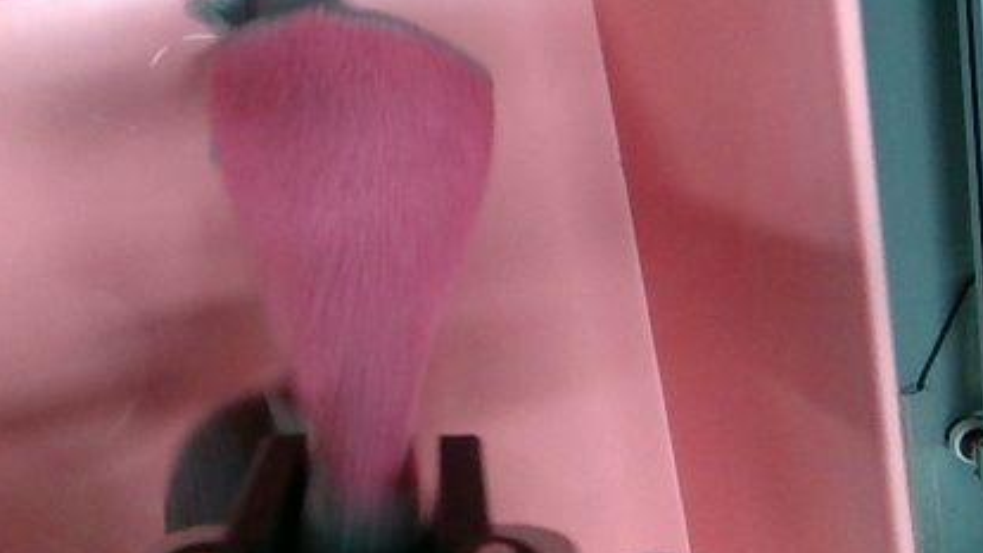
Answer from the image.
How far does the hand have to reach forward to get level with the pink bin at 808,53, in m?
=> 0.01 meters
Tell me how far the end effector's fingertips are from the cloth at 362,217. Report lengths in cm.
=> 5 centimeters
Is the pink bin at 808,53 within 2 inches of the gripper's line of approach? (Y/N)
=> N
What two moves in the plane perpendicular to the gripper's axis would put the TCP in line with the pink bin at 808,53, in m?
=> right by 0.08 meters and up by 0.08 meters
